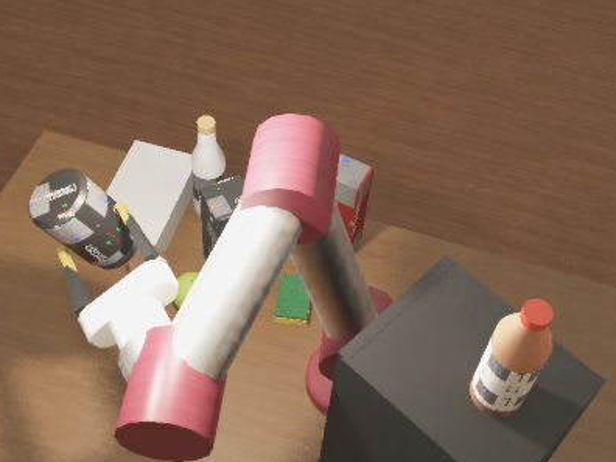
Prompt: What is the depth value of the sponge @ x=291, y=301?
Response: Around 1.52 meters.

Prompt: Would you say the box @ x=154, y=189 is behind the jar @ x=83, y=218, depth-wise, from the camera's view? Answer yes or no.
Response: Yes.

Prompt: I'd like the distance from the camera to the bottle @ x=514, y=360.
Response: Around 0.86 meters.

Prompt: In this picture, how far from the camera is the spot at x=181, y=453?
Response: Around 0.99 meters.

